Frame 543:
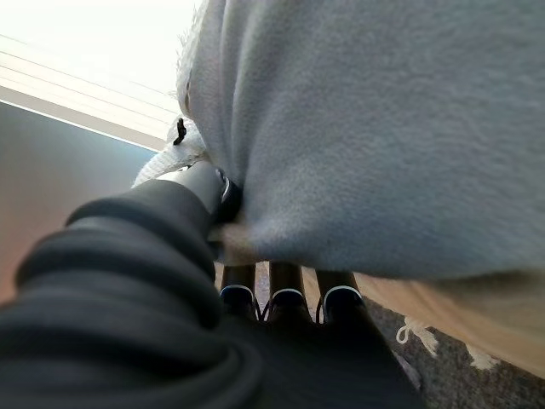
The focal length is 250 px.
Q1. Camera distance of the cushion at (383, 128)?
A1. About 5.5 cm

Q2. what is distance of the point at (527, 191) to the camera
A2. About 4.3 cm

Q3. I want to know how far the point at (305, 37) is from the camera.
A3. About 6.2 cm

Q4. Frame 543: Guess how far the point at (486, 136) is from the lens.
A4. About 4.5 cm

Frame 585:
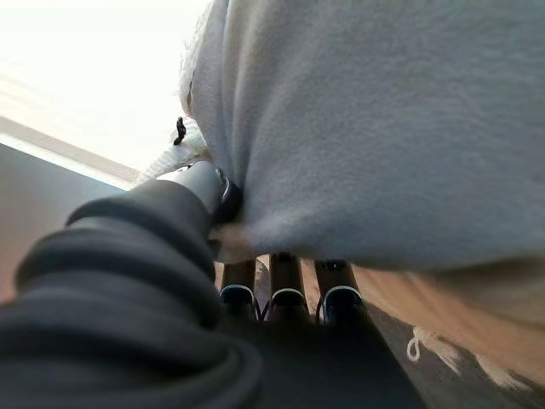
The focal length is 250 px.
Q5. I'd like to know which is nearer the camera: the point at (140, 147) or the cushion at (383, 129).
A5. The cushion at (383, 129)

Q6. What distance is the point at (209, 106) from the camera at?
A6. About 9.0 cm

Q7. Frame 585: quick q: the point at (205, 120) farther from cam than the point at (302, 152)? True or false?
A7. True

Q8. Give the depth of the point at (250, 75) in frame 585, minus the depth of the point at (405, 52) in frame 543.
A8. 2.3 cm

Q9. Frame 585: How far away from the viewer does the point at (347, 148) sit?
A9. About 6.2 cm

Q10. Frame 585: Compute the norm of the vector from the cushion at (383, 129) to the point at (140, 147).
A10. About 130.4 cm

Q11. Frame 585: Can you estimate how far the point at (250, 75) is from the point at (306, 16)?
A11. About 2.0 cm

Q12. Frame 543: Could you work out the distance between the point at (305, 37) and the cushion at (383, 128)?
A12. About 3.0 cm

